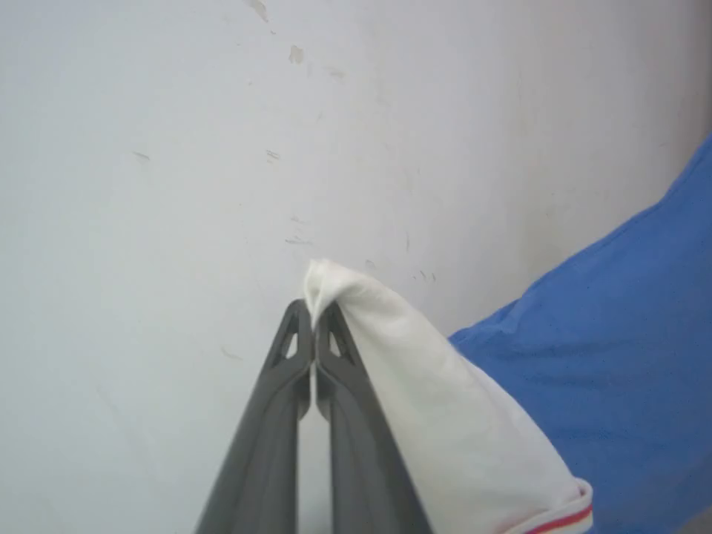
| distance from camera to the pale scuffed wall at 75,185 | 0.30 meters. |
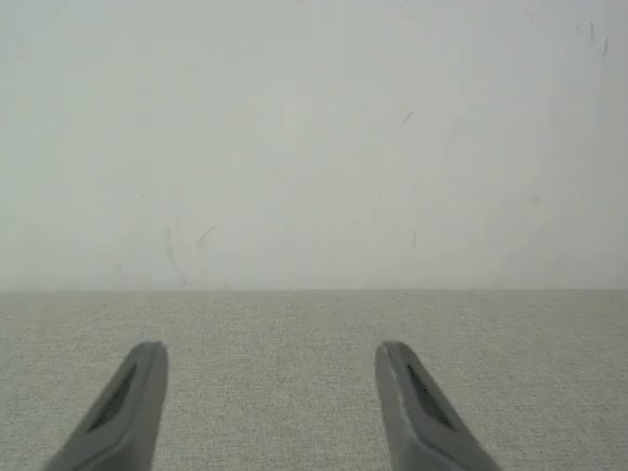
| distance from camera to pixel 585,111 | 0.55 meters. |
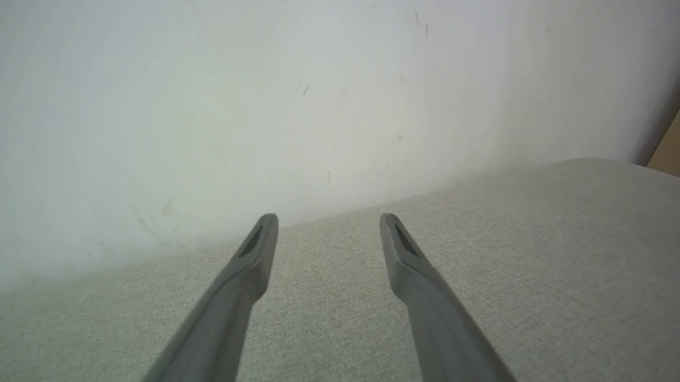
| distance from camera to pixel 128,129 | 0.29 meters. |
